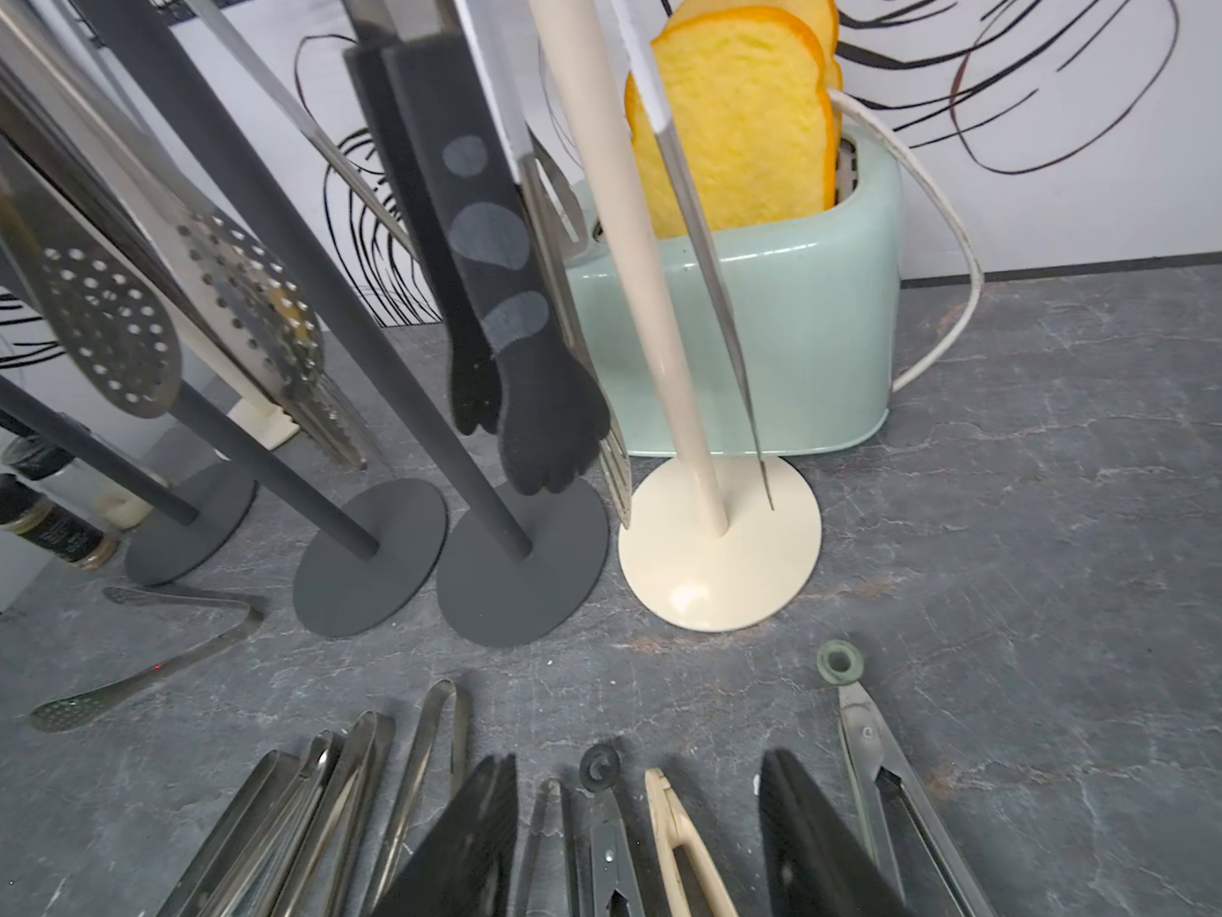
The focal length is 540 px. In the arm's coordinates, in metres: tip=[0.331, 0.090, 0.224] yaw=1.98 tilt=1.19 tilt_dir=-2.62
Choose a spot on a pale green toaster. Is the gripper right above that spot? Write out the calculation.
Pale green toaster: pixel (798, 328)
Going straight down, the gripper lands at: (764, 896)
Error right in the picture ≈ 0.064 m
Error up in the picture ≈ 0.228 m
Picture right, in the arm's axes = (cos(yaw), sin(yaw)) = (cos(1.98), sin(1.98)) = (-0.398, 0.917)
Picture up, in the arm's axes = (-sin(yaw), cos(yaw)) = (-0.917, -0.398)
Move = error right * picture right + error up * picture up = 0.064 * (-0.398, 0.917) + 0.228 * (-0.917, -0.398) = (-0.235, -0.032) m
Goal = tip + move = (0.331, 0.090) + (-0.235, -0.032) = (0.096, 0.058) m
Distance to move = sqrt((-0.235)^2 + (-0.032)^2) = 0.237 m
Lined up (within 0.02 m)? 0.237 >= 0.02, so no
